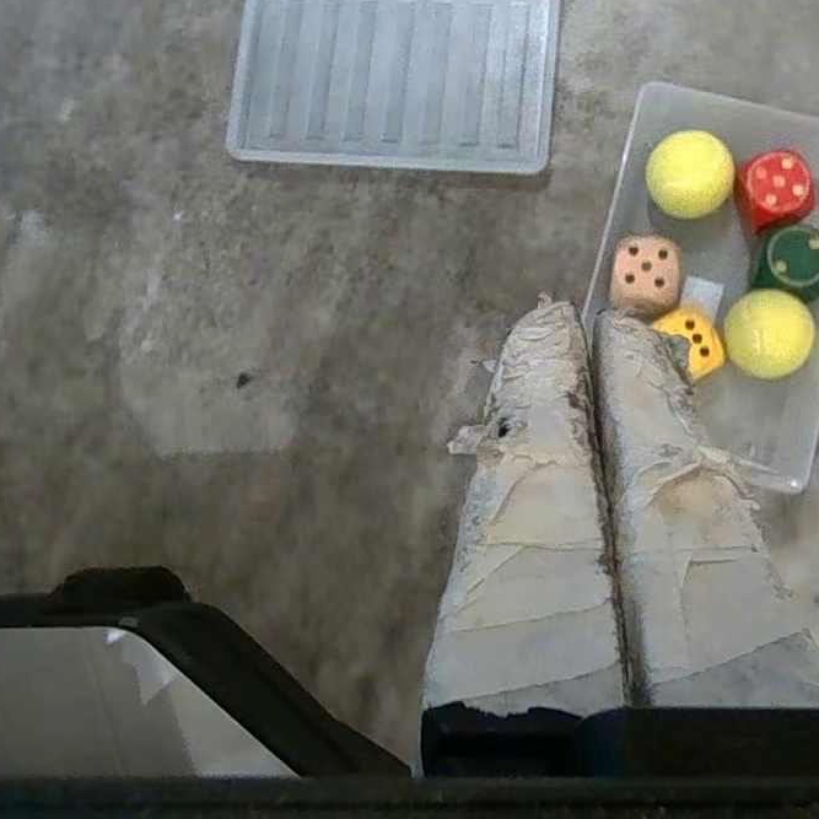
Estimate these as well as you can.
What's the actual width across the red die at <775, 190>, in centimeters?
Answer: 5.6 centimeters.
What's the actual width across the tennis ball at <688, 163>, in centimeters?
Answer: 6.5 centimeters.
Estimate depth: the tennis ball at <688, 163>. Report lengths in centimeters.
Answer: 58.4 centimeters.
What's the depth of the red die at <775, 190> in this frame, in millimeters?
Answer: 586 millimeters.
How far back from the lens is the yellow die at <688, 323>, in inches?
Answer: 22.9 inches.
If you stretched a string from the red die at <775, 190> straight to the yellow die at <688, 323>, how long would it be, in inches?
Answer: 4.7 inches.
